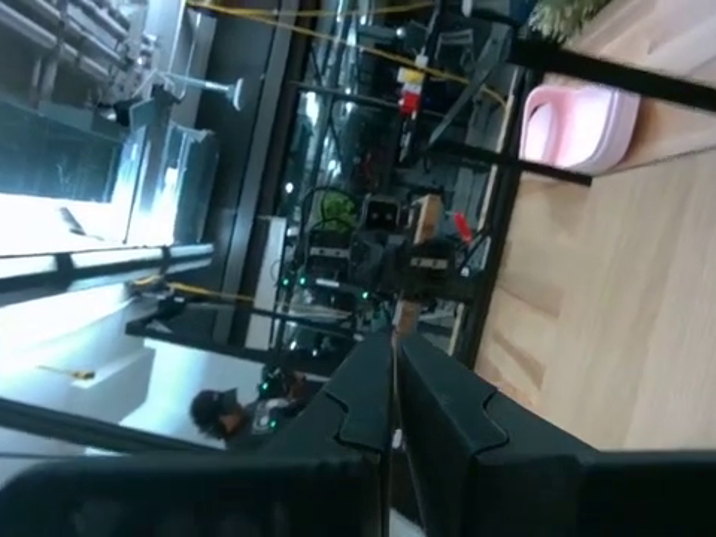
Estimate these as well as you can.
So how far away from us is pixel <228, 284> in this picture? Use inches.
About 136.7 inches from the camera.
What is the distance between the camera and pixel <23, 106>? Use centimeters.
Looks like 208.7 centimeters.
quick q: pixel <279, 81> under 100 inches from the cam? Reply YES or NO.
NO
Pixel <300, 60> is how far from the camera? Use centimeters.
Looks like 341.8 centimeters.
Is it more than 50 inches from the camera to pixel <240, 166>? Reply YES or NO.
YES
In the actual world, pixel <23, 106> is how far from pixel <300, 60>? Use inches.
Just about 73.4 inches.
